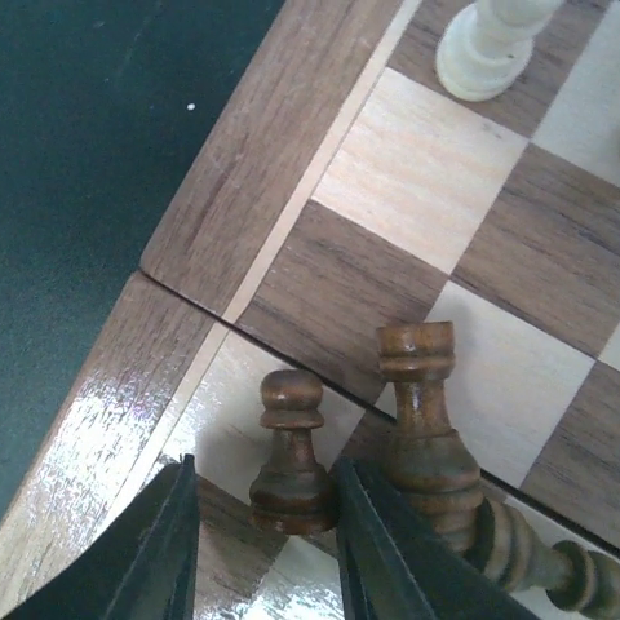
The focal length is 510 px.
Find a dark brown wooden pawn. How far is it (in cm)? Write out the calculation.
Position in the image: (292, 494)
Edge pixels: (293, 370), (293, 534)
Size in the image = 534 - 370 = 164 px
Actual size: about 2.8 cm
Distance = focal length * actual size / size in the image = 510 * 2.8 / 164 = 8.7 cm
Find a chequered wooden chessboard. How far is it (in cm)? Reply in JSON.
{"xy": [496, 218], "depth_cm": 9.4}
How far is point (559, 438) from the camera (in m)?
0.093
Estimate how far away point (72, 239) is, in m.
0.131
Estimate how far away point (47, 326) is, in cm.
13.2
